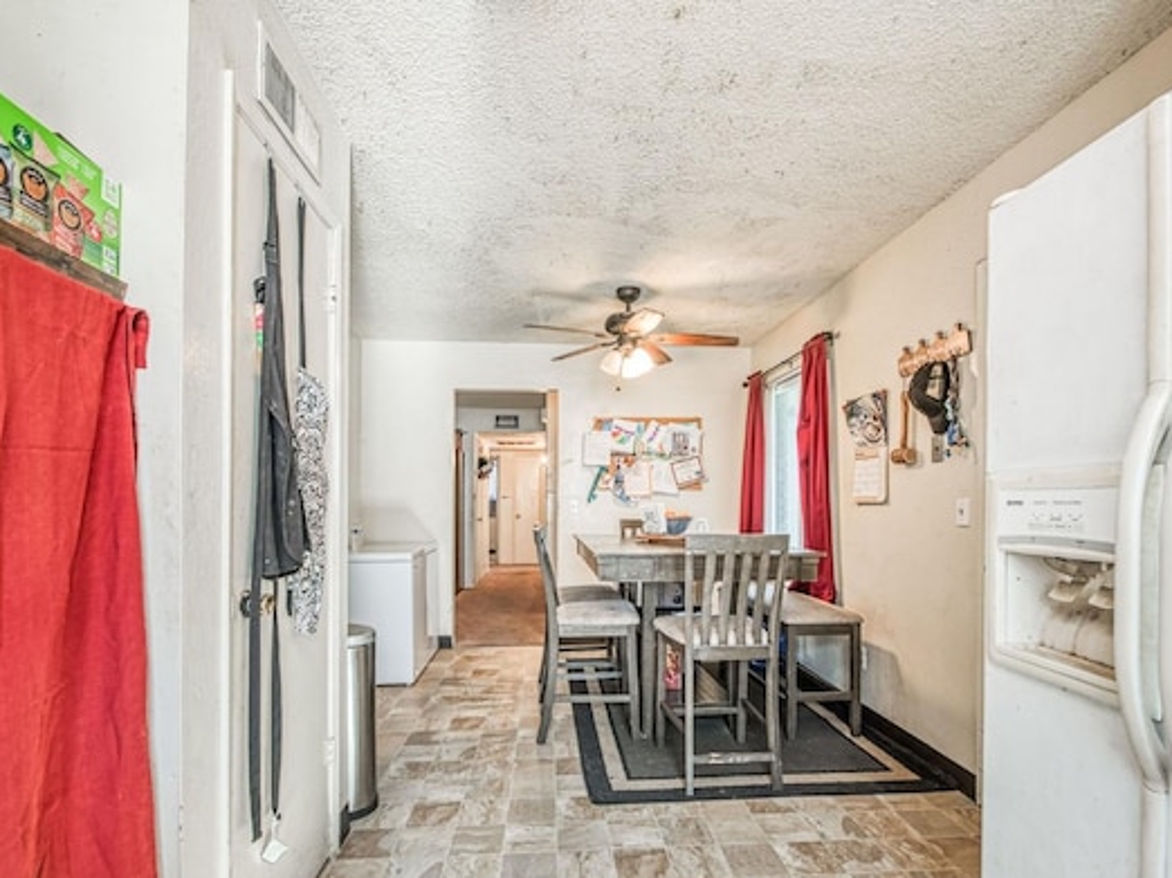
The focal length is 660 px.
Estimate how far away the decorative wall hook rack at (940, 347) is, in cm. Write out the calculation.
Opposite edges: (897, 367), (973, 334)
True size ≈ 33.9 cm
Apparent size = √((973 - 897)² + (367 - 334)²) = 83 px
Distance = focal length × true size / apparent size = 660 × 33.9 / 83 = 269.6 cm
